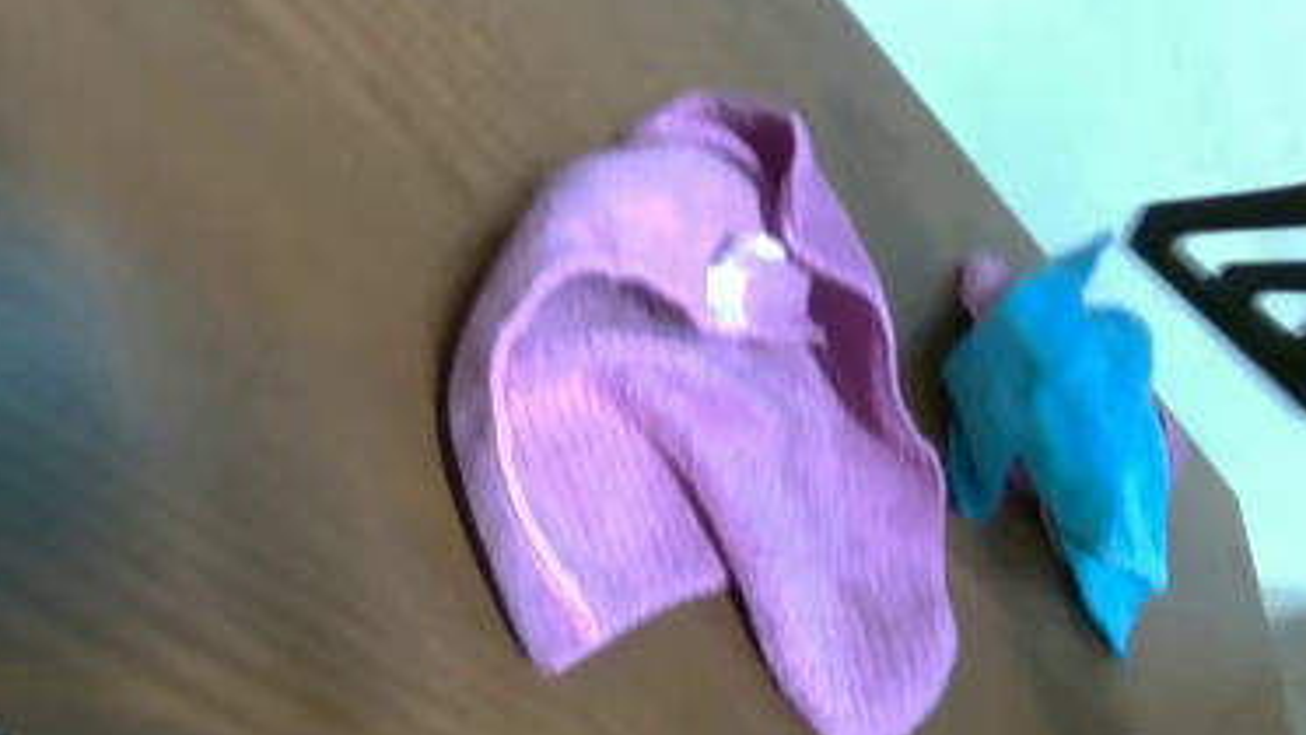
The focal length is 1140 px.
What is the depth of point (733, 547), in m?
0.38
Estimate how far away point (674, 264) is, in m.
0.39
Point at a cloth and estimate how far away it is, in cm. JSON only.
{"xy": [1048, 372], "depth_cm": 60.3}
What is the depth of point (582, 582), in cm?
32.5
